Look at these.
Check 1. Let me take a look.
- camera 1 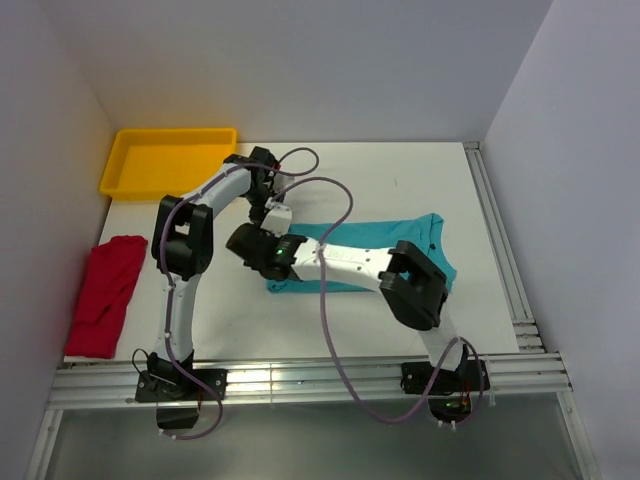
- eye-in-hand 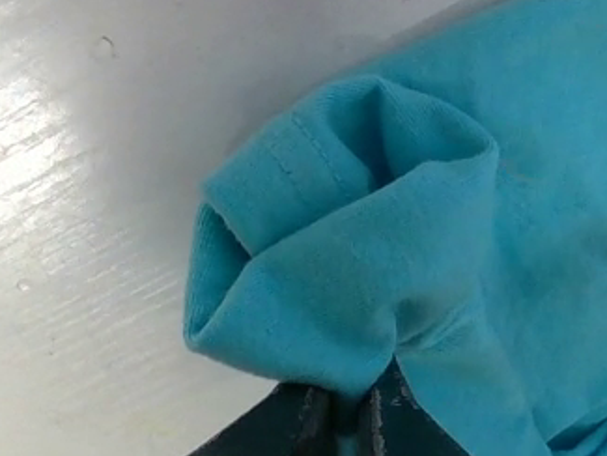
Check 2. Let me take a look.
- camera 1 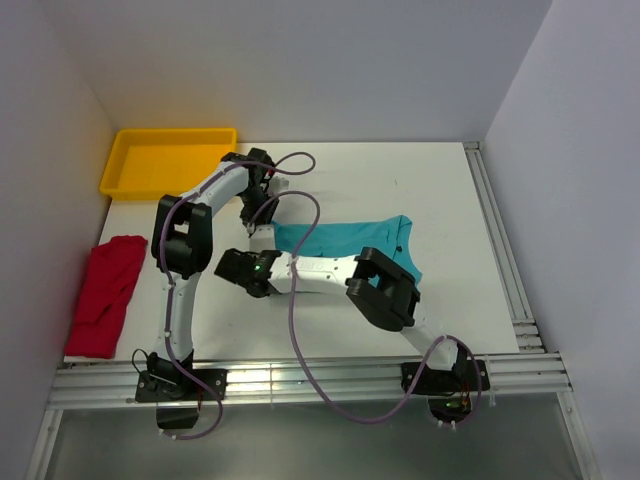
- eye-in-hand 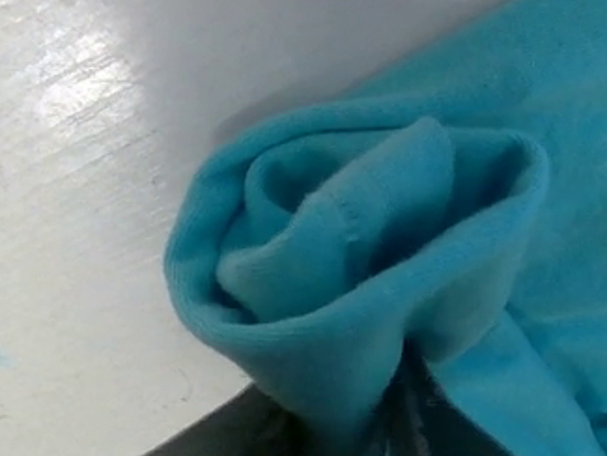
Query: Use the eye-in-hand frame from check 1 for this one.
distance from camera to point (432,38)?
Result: Point (432,38) sits about 12.8 centimetres away.
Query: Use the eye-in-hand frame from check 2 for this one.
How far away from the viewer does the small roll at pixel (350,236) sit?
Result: 11.2 centimetres, roughly.
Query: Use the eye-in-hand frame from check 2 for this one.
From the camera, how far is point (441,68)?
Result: I'd estimate 11.8 centimetres.
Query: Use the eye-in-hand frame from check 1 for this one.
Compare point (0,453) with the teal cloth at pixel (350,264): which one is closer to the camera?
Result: That would be the teal cloth at pixel (350,264).
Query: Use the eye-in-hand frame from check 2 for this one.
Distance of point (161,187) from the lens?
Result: The depth is 13.2 centimetres.
